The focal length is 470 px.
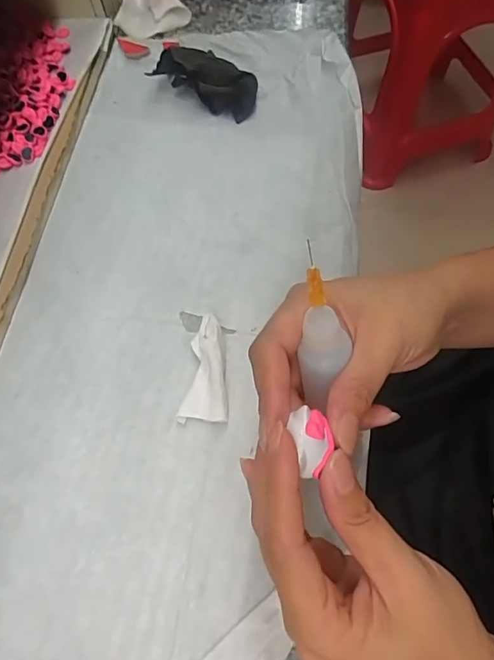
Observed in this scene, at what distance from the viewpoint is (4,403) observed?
30.3 centimetres

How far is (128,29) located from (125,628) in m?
0.48

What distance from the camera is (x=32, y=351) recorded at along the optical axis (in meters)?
0.32

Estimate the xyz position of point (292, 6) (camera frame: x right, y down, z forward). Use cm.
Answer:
(4.5, -32.4, 45.4)

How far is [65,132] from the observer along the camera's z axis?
0.37 m

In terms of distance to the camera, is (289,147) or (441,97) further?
(441,97)

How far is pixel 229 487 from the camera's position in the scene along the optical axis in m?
0.28

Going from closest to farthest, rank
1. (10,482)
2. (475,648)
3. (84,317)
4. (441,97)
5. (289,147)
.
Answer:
(475,648), (10,482), (84,317), (289,147), (441,97)

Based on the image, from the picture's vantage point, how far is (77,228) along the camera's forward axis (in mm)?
350

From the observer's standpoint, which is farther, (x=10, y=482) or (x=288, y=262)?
(x=288, y=262)

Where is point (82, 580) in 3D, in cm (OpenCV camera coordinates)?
(-8.8, 13.4, 26.1)

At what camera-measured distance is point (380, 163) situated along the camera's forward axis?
125.6 centimetres

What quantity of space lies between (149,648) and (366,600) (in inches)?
5.39

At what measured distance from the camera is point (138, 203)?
36.0 cm

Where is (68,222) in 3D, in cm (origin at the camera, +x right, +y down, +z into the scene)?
(-13.4, -8.1, 35.2)

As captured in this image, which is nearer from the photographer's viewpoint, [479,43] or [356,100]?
[356,100]

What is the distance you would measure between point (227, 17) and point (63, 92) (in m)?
0.18

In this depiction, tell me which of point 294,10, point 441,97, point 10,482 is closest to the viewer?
point 10,482

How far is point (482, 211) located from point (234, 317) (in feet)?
4.95

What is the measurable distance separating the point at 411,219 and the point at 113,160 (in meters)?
1.27

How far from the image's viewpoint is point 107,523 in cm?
27.1

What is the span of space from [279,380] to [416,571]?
8.4 cm

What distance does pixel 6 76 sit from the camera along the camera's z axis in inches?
14.59
